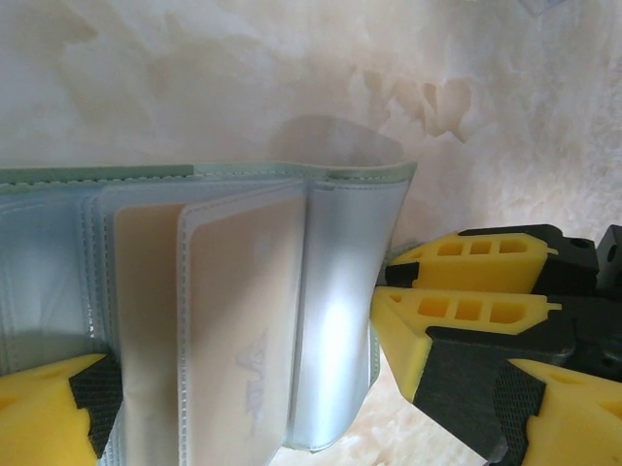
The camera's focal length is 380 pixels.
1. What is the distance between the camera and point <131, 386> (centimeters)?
I'd say 10.0cm.
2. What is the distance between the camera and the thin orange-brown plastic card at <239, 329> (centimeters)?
I'd say 11.5cm.
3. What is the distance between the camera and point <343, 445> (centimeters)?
I'd say 18.7cm.
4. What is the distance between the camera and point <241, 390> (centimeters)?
I'd say 12.2cm.
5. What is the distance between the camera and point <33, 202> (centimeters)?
I'd say 7.9cm.
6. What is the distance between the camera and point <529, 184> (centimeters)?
I'd say 25.3cm.
